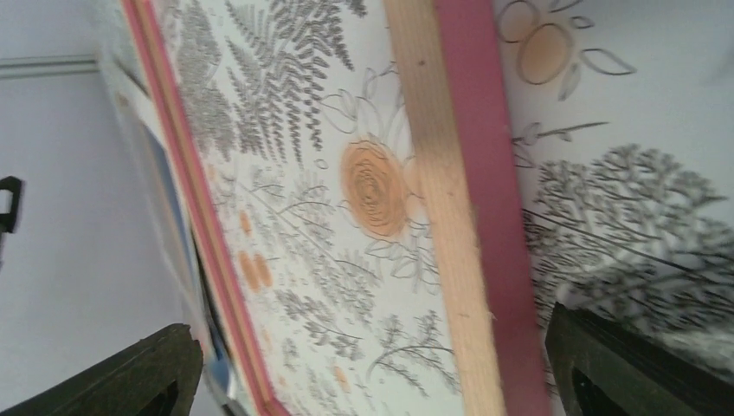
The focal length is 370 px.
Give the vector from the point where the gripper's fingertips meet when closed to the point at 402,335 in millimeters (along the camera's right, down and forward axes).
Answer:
(13, 20, 66)

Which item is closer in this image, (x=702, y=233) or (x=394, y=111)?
(x=702, y=233)

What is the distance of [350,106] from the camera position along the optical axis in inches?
5.56

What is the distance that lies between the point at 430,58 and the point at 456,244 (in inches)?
1.85

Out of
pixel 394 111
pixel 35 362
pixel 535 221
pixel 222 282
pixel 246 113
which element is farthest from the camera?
pixel 35 362

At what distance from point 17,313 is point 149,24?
722 millimetres

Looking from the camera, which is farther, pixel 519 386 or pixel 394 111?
pixel 394 111

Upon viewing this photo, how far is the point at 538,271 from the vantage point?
99mm

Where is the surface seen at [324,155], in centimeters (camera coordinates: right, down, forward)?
(-2.0, -2.5, 16.7)

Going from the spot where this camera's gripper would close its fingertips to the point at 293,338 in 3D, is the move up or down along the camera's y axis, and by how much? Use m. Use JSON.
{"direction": "down", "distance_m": 0.062}

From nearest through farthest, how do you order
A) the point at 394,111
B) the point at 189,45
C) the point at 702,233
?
the point at 702,233
the point at 394,111
the point at 189,45

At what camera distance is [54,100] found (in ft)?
2.495

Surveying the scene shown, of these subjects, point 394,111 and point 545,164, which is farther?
point 394,111

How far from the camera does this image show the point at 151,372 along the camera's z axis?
7.7 cm

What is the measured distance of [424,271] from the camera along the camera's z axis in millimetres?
136

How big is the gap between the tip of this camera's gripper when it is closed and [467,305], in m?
0.027

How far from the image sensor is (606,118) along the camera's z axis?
0.249 feet

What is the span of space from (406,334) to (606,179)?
0.105 metres

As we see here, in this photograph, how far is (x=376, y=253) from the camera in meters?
0.157

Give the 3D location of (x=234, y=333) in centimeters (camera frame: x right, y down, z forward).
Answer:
(-14.4, 13.0, 39.5)

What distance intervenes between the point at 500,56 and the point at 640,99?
0.032 m

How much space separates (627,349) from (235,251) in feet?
1.044

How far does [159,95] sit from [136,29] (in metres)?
0.058

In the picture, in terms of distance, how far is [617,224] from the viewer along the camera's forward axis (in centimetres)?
8.0

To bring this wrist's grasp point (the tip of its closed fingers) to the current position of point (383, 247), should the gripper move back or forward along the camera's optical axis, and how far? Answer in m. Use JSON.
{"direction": "forward", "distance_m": 0.058}

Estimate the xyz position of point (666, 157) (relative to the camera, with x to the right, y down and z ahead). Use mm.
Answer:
(57, -10, 70)

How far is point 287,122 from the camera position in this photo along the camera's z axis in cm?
18.5
